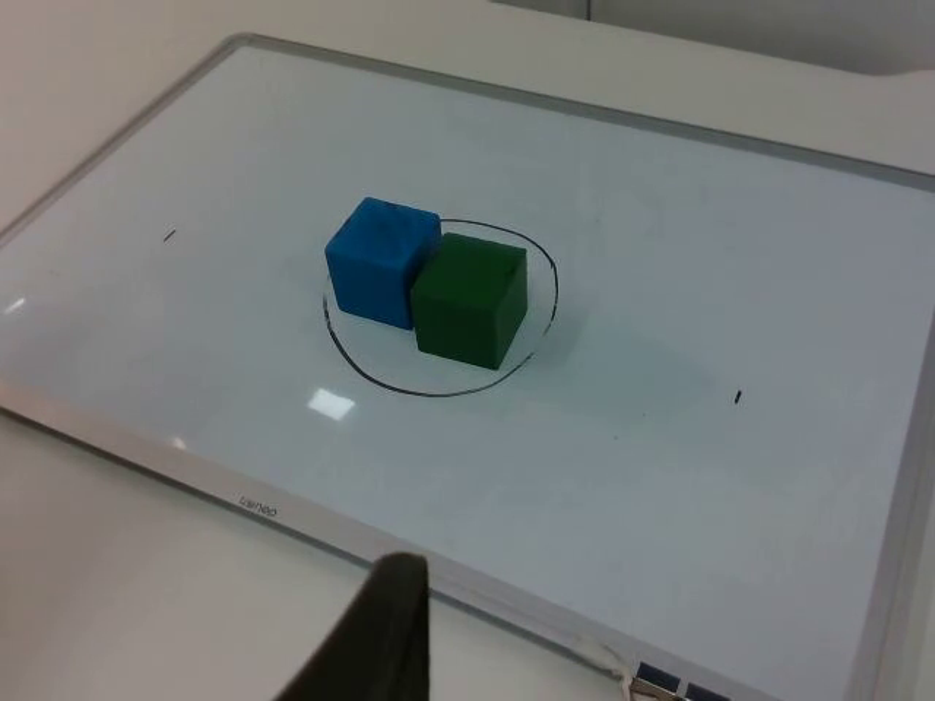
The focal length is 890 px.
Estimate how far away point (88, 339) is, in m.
0.539
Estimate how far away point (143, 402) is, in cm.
50.3
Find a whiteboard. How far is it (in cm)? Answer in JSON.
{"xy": [674, 492], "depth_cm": 44.0}
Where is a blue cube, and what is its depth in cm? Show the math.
Location: (384, 241)
Endpoints: (362, 316), (394, 204)
Size in pixels = √((394 − 362)² + (316 − 204)²) = 116 px
Physical size ≈ 6.8 cm
Depth = focal length × physical size ÷ size in pixels = 890 × 6.8 ÷ 116 = 52.2 cm
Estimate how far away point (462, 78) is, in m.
0.701
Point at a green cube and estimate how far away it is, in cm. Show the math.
Location: (469, 300)
Endpoints: (456, 358), (482, 239)
Size in pixels = √((482 − 456)² + (358 − 239)²) = 122 px
Physical size ≈ 6.7 cm
Depth = focal length × physical size ÷ size in pixels = 890 × 6.7 ÷ 122 = 48.9 cm
